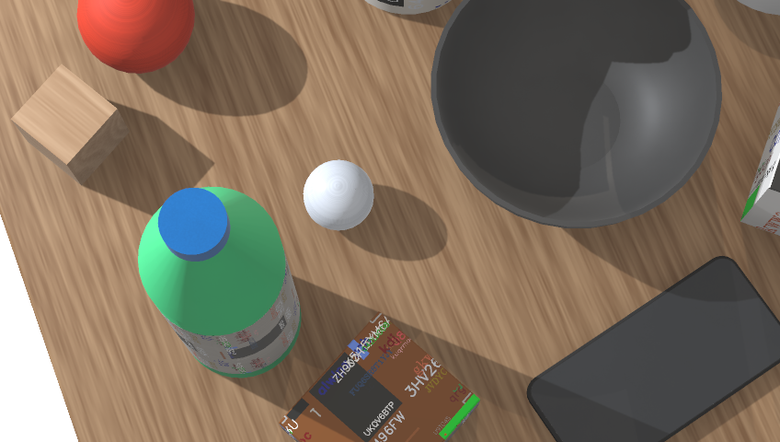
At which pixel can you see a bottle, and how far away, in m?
[222, 280], 0.712 m

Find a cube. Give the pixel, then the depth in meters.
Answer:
(71, 124), 0.877 meters

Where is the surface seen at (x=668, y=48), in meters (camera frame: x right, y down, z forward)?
(0.159, -0.099, 0.900)

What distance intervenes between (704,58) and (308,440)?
30.3 cm

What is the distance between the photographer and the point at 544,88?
92.1 cm

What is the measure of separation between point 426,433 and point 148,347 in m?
0.166

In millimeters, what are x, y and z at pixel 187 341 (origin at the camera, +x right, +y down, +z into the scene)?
(-103, 61, 801)

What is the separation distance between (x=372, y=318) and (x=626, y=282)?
149mm

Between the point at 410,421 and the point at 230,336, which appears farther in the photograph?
the point at 410,421

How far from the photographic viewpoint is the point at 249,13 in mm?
938

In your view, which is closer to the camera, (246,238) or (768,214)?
(246,238)

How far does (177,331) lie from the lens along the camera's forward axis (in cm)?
78.0

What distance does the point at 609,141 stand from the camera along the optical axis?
91.3 centimetres

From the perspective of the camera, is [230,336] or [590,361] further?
[590,361]

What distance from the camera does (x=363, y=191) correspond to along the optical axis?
87.5cm

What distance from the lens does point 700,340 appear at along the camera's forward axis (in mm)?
879

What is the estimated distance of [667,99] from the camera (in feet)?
2.965

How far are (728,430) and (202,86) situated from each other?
0.360 meters

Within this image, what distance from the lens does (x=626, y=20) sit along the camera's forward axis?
91.0 centimetres
